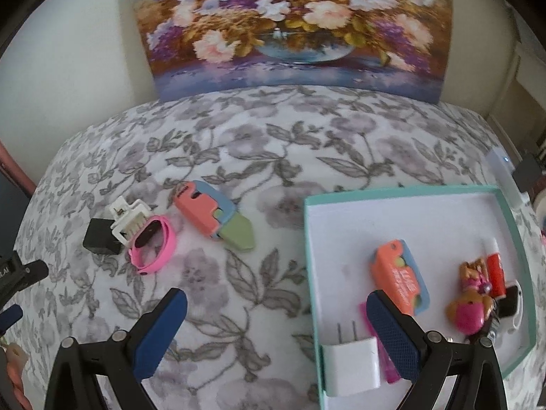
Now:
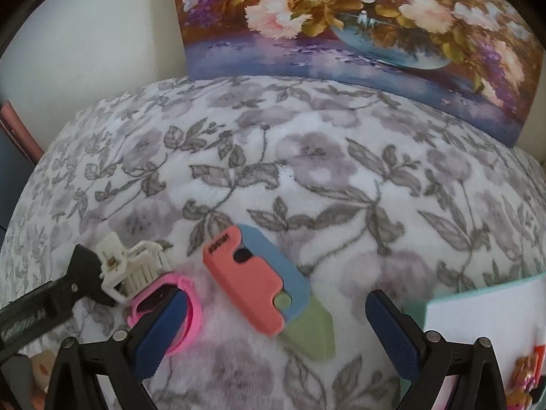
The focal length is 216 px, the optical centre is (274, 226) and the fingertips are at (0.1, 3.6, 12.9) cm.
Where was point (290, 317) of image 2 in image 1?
[222, 221]
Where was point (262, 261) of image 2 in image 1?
[206, 195]
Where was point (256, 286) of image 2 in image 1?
[203, 208]
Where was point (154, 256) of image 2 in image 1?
[146, 208]
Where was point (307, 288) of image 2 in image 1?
[232, 205]
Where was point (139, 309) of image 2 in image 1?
[136, 245]
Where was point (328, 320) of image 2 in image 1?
[249, 224]
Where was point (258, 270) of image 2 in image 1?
[204, 200]
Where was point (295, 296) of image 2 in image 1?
[225, 209]
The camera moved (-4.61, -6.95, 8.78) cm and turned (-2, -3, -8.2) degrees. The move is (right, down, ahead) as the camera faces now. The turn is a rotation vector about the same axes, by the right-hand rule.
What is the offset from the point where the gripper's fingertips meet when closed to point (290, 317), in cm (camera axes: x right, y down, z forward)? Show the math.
In image 1: (222, 221)
Lens distortion: small
Without the rotation = (222, 221) rotated by (2, 3, 8.2) degrees = (235, 207)
Shift in y = 207 − 317 = -110 px
Pixels from centre = 207 − 226 = -19 px
Depth = (focal length × move down − pixels from centre × move ahead) / shift = (216 × (-6.95) − (-19) × 8.78) / (-110) = (-1501.2 − (-166.82)) / (-110) = -1334.38 / (-110) = 12.1 cm
Right of the camera ≈ 0.9 cm
Down from the camera ≈ 5.4 cm
Offset = (right, down, depth) − fingertips = (0.9, 5.4, 12.1) − (0.1, 3.6, 12.9) = (0.8, 1.8, -0.8) cm
If I closed now, would that point be between the fingertips? maybe
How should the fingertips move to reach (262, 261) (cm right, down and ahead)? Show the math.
In image 1: (206, 195)
Lens distortion: small
Without the rotation = (206, 195) rotated by (2, 3, 8.2) degrees = (223, 179)
Shift in y = 179 − 261 = -82 px
Pixels from centre = 179 − 226 = -47 px
Depth = (focal length × move down − pixels from centre × move ahead) / shift = (216 × (-6.95) − (-47) × 8.78) / (-82) = (-1501.2 − (-412.66)) / (-82) = -1088.54 / (-82) = 13.3 cm
Right of the camera = (x − centre x) × depth / focal length = (262 − 274) × 13.3 / 216 = -0.7 cm
Down from the camera = (y − centre y) × depth / focal length = (261 − 226) × 13.3 / 216 = 2.2 cm
Offset = (right, down, depth) − fingertips = (-0.7, 2.2, 13.3) − (0.1, 3.6, 12.9) = (-0.8, -1.4, 0.4) cm
If I closed now, would that point be between the fingertips? maybe
